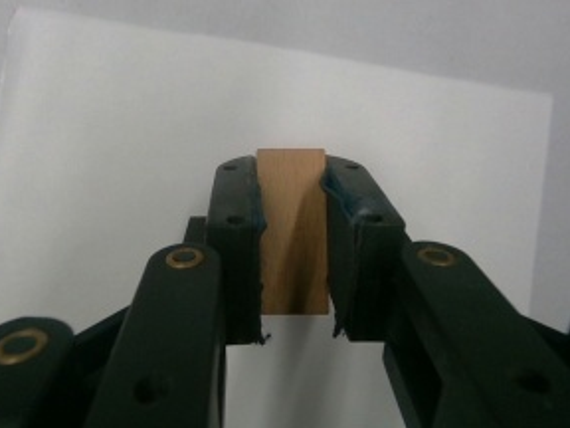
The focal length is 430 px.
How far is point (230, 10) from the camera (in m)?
0.124
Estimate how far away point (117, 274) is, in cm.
11.4
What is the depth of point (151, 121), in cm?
11.9
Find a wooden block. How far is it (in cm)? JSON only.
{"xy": [289, 167], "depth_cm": 10.3}
